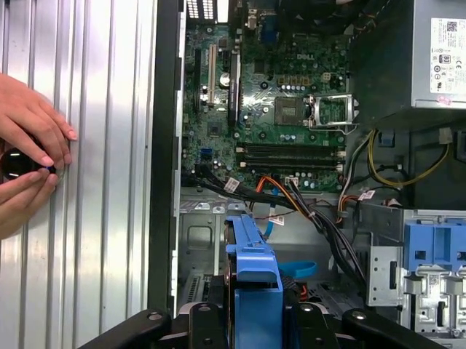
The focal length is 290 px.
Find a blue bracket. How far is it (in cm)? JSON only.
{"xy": [259, 289], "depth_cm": 12.9}
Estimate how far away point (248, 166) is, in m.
0.422
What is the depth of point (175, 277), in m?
0.278
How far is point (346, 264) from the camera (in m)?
0.326
